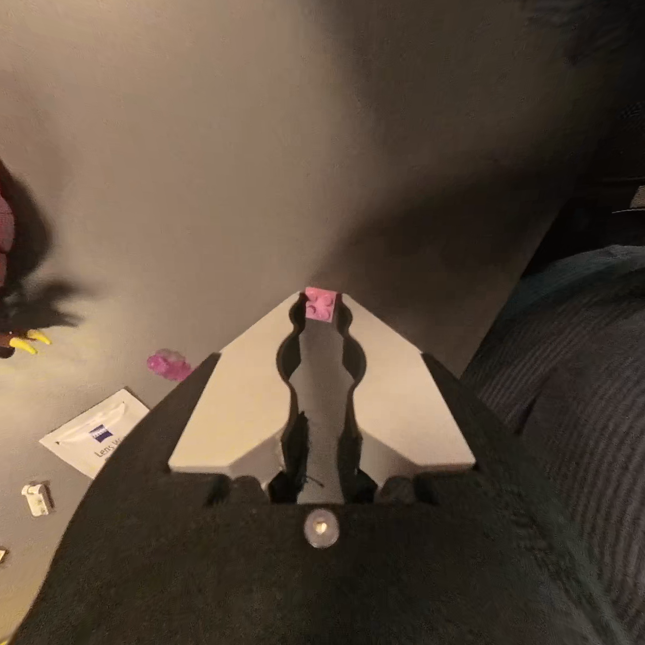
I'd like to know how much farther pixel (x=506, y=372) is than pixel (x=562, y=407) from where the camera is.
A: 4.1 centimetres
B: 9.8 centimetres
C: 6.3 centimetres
A: 4.1 centimetres
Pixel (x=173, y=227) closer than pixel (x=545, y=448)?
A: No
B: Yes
B: Yes
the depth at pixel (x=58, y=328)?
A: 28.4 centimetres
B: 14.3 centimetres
B: 14.3 centimetres
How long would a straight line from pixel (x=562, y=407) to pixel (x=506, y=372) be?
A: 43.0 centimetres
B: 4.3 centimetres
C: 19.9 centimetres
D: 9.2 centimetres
B: 4.3 centimetres
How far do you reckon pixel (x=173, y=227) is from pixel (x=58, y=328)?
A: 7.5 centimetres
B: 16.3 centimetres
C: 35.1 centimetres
A: 7.5 centimetres
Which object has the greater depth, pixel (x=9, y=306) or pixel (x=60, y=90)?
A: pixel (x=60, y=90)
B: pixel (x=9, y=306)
B: pixel (x=9, y=306)
